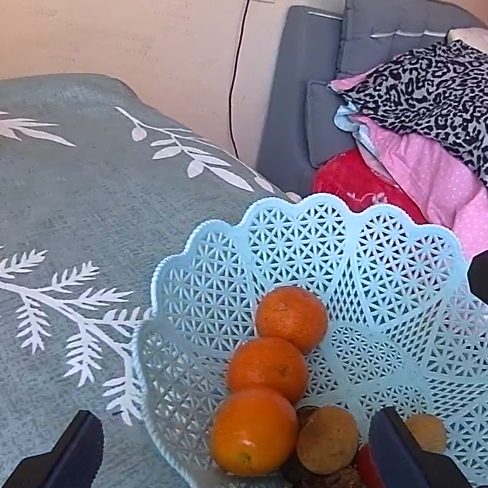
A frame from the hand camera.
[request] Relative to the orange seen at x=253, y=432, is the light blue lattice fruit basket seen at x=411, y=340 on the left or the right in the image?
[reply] right
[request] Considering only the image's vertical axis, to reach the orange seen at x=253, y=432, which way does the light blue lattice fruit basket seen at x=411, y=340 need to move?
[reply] down
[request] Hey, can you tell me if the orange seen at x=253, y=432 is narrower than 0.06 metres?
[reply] yes
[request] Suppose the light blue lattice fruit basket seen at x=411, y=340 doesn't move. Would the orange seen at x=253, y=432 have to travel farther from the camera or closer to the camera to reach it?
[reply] farther
